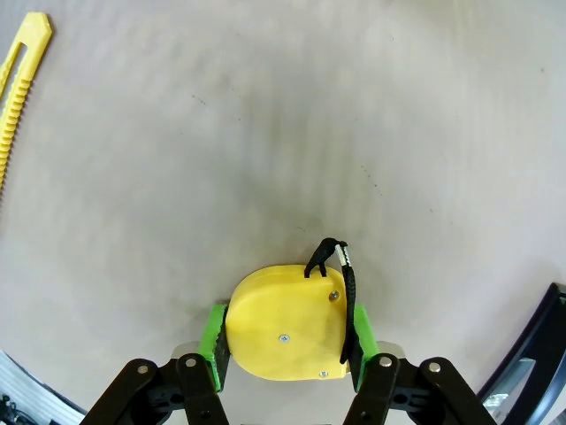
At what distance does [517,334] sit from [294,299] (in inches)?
6.87

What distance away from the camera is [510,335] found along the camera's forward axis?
17.1cm

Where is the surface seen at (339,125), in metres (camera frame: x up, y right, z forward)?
(0.039, 0.023, 0.126)

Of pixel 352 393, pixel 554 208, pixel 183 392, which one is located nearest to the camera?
pixel 183 392

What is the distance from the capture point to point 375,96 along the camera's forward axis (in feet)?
0.40

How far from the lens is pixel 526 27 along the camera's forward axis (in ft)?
0.34

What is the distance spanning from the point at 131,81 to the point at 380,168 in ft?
0.37

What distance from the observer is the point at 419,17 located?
10.9cm

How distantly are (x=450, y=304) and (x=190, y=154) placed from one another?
0.15 meters

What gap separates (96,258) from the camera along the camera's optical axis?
14.6 centimetres

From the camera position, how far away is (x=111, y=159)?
0.424 feet

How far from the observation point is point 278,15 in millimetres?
110

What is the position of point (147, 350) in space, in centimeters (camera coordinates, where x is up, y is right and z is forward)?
(-7.6, -8.0, 16.7)

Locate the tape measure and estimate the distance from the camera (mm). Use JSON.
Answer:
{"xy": [285, 331], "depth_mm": 126}

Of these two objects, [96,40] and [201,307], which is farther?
[201,307]

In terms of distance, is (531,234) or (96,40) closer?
(96,40)

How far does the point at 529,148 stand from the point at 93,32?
218mm

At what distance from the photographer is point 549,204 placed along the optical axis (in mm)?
139
